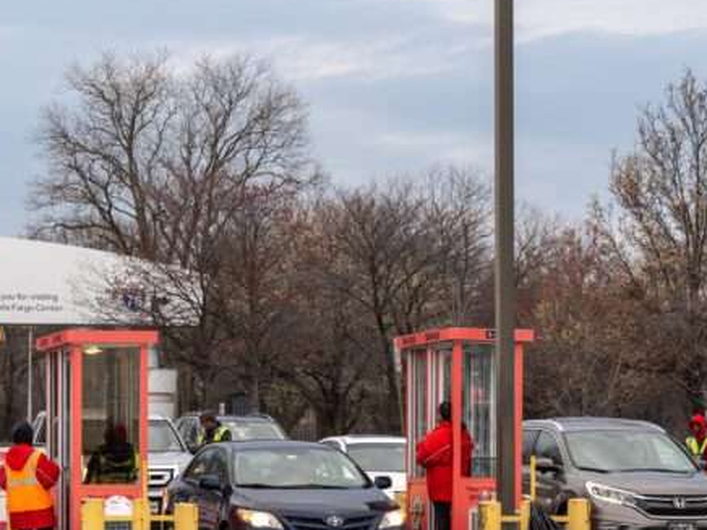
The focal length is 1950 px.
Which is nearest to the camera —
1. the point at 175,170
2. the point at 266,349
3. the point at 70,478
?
the point at 70,478

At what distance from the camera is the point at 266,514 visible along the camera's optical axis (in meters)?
18.8

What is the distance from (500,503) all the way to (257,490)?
8.03 feet

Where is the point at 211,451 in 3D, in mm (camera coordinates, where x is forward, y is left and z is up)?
(20746, 1513, -1987)

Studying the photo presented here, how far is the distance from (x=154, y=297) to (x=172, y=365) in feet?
12.8

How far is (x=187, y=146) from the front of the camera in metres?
66.5

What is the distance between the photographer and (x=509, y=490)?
1997 cm

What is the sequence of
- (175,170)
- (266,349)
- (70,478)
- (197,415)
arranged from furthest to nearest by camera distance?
(175,170) → (266,349) → (197,415) → (70,478)

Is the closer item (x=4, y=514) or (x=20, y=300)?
(x=4, y=514)

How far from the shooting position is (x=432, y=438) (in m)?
20.7

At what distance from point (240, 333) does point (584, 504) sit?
94.1 feet

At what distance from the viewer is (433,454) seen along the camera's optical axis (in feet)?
67.9

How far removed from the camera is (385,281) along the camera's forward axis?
48461 millimetres

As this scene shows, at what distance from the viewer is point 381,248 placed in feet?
159

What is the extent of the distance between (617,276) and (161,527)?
1257 inches

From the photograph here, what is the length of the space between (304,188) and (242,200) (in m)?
6.93

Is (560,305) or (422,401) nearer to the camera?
(422,401)

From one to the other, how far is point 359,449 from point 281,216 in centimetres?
2395

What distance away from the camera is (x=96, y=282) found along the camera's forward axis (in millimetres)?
48785

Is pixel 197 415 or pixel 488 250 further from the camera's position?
pixel 488 250

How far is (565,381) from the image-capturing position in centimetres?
4849

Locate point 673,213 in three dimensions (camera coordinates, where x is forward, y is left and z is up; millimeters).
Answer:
(49827, -8143, 1313)

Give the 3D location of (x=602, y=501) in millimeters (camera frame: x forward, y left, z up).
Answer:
(21006, -2691, -2557)
